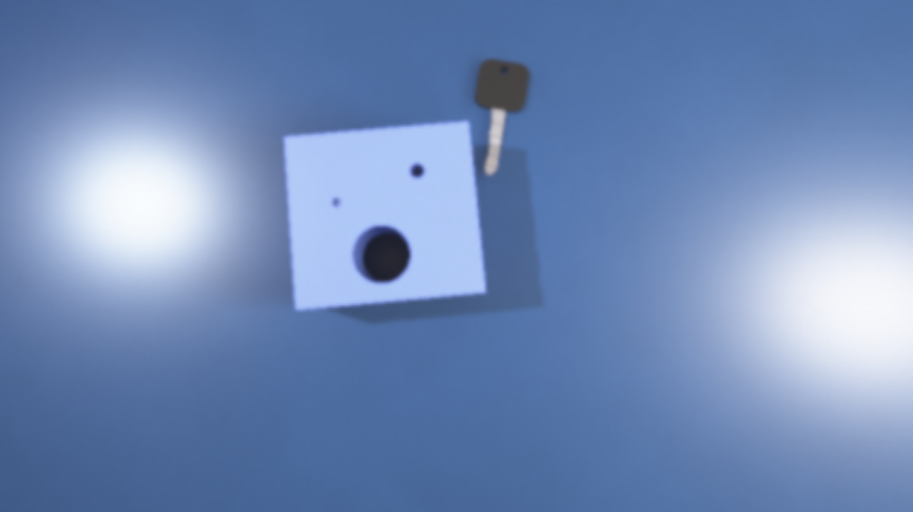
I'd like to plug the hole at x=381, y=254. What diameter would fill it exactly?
~25 millimetres.
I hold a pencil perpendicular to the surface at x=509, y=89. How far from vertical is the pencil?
~0 degrees.
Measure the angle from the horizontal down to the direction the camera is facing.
~87 degrees.
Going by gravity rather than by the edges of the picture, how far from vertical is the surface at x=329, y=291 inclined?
~90 degrees.
